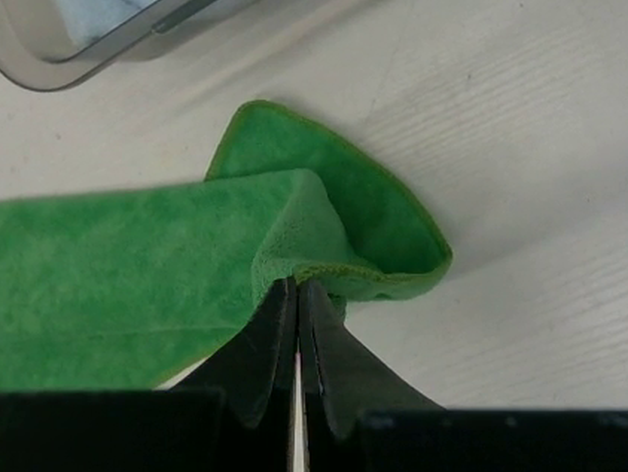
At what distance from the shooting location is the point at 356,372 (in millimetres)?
87

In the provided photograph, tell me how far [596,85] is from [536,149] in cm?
3.9

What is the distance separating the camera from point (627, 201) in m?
0.272

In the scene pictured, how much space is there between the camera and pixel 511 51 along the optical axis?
0.279 m

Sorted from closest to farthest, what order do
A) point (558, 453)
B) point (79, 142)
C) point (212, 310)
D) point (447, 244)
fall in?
point (558, 453) < point (447, 244) < point (212, 310) < point (79, 142)

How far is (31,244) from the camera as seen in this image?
0.377m

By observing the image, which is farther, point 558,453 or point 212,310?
point 212,310

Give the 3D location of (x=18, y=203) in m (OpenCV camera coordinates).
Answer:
(-0.194, -0.022, 0.380)

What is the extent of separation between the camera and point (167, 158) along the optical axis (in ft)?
1.125

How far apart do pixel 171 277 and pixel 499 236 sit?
0.595ft

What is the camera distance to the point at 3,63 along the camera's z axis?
26.1 centimetres

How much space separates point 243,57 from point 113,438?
0.310 m

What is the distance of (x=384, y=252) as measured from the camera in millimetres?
302

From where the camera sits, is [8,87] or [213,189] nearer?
[213,189]

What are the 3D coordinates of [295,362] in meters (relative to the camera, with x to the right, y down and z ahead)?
(-0.003, 0.021, 0.096)

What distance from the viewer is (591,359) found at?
28.6 cm

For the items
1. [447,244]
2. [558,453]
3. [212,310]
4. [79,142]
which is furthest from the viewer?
[79,142]

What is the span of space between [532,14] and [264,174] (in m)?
0.154

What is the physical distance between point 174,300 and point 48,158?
12.9 centimetres

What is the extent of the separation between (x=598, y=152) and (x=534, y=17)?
0.070 meters

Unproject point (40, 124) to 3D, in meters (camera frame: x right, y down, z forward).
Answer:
(-0.174, -0.071, 0.368)

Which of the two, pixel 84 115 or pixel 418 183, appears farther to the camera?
pixel 84 115

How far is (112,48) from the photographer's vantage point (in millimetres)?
245
